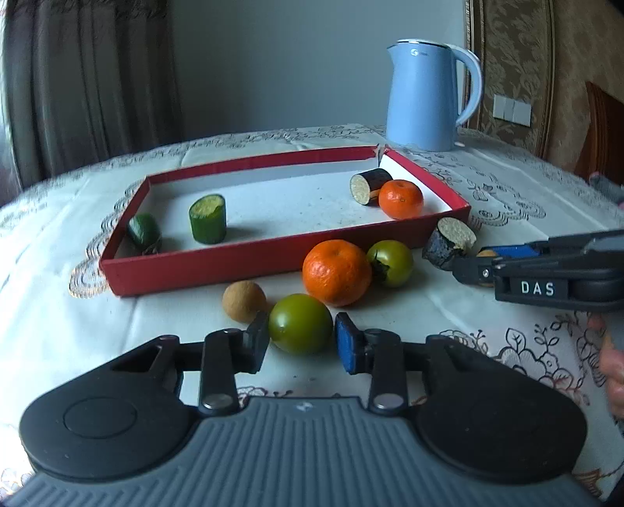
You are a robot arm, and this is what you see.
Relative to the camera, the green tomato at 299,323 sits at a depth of 13.5 cm.
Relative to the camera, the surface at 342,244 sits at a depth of 18.5 cm.
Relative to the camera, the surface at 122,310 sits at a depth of 18.1 cm.
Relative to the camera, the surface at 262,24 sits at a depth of 93.9 cm.
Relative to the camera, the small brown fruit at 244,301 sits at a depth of 16.7 cm.
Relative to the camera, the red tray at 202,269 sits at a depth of 19.3 cm.
